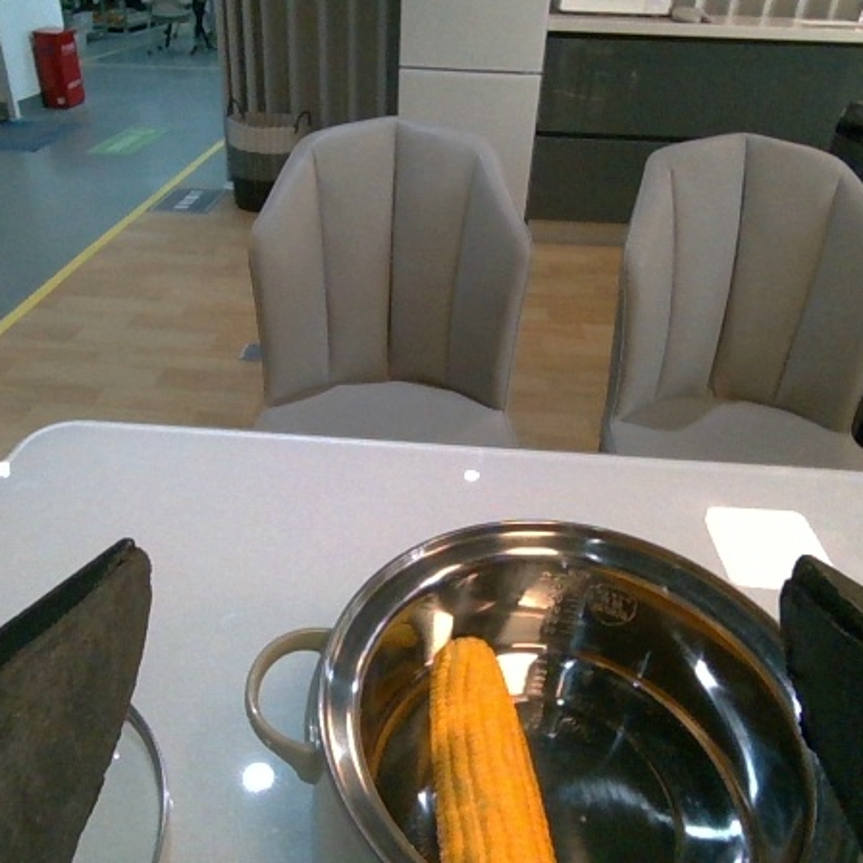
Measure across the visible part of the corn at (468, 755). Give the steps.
True size ~ 4.4 cm
Opposite edges: (432, 761), (527, 747)
Size in the image = sqrt((527 - 432)**2 + (761 - 747)**2) = 96 px
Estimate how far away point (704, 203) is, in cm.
130.2
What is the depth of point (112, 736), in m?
0.090
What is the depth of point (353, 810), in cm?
32.1
